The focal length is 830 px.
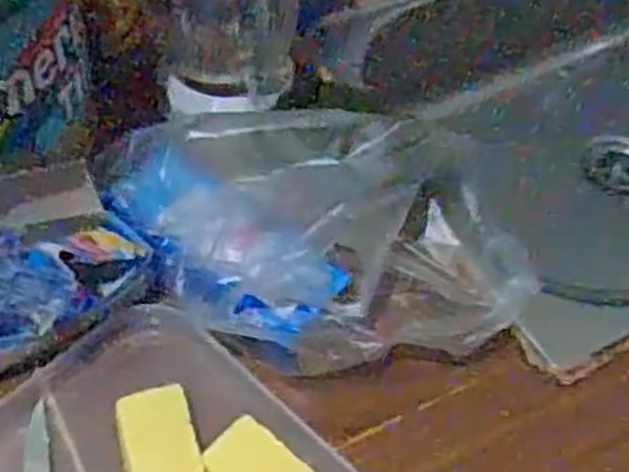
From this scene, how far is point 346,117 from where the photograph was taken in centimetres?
58.7

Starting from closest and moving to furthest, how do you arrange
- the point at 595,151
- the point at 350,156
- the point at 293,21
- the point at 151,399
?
1. the point at 151,399
2. the point at 350,156
3. the point at 293,21
4. the point at 595,151

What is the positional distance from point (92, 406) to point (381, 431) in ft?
0.631

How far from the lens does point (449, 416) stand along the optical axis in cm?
56.4

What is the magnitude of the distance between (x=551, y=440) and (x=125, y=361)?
0.954 ft

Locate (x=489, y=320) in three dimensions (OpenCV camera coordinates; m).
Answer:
(0.111, 0.054, 0.534)

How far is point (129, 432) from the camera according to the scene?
0.511 meters

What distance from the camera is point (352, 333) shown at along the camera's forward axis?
51.5cm

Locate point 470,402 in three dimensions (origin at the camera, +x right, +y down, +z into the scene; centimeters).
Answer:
(10.6, 11.4, 56.8)

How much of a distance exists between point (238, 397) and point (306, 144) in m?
0.180

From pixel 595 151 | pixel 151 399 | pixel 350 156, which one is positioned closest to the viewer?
pixel 151 399

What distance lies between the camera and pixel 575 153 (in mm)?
920

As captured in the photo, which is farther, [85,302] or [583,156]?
[583,156]

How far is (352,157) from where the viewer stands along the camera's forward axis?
57.3 centimetres

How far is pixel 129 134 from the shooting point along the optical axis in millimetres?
578

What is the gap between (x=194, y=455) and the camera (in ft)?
1.673

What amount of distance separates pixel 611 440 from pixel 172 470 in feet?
0.946

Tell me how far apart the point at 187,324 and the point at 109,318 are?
0.052m

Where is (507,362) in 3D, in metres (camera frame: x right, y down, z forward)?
(0.136, 0.090, 0.588)

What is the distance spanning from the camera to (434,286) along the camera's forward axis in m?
0.584

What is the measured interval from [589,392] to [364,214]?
19.7 cm

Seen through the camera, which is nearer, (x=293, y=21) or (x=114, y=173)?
(x=114, y=173)

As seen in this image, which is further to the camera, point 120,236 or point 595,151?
point 595,151
